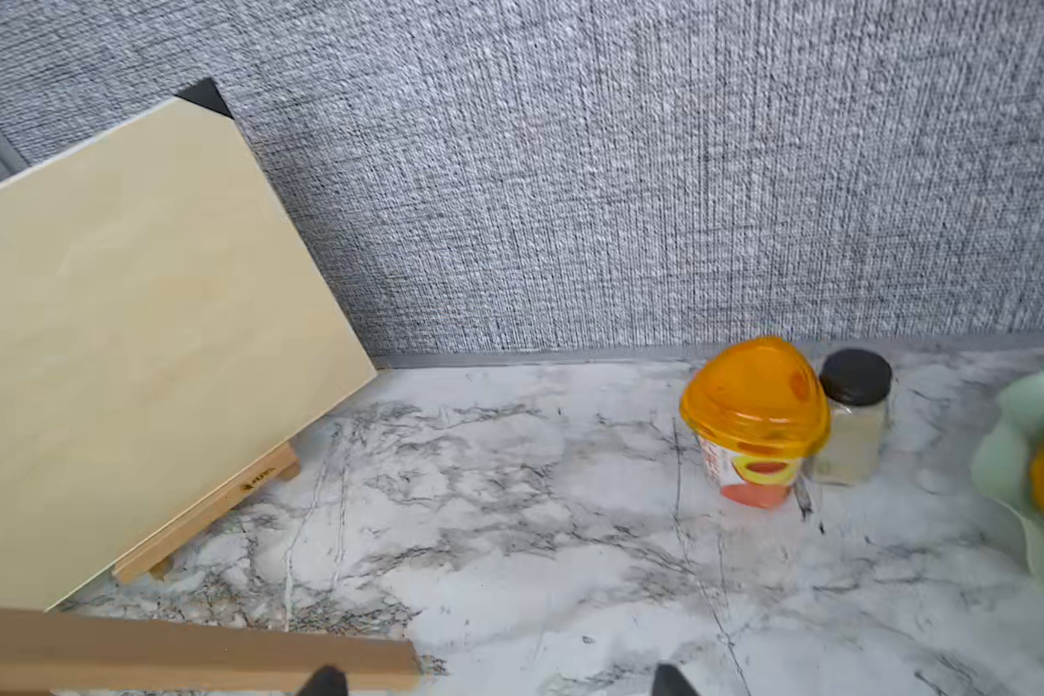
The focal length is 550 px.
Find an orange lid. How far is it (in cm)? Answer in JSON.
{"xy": [752, 399], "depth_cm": 40.1}
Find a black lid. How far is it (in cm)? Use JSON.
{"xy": [857, 375], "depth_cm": 39.3}
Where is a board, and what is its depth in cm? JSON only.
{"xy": [15, 385], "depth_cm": 45.3}
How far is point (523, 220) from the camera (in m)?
0.551
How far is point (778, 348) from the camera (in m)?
0.411
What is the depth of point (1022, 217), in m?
0.439
